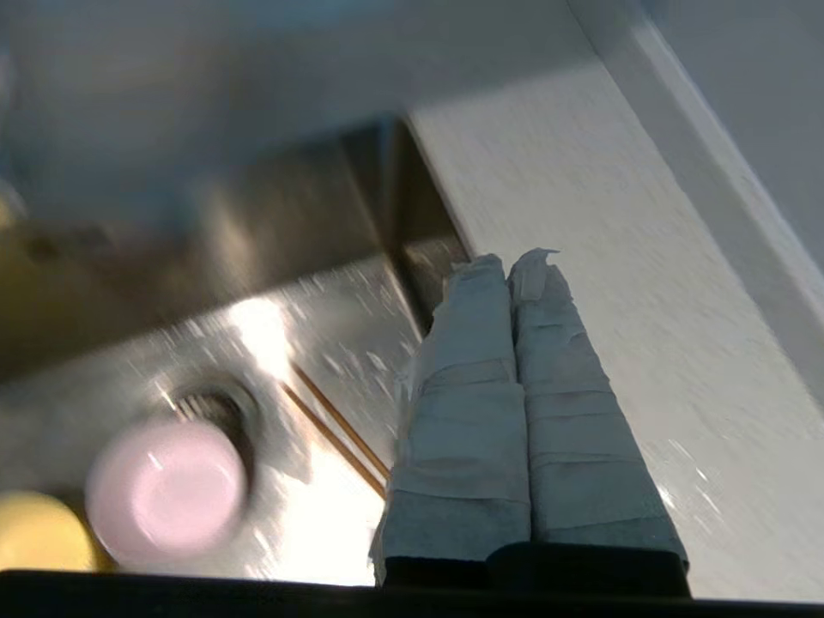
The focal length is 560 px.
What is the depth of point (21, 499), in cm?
47.0
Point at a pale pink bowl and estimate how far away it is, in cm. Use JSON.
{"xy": [168, 475], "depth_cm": 46.9}
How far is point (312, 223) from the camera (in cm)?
44.9
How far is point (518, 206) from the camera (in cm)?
37.1
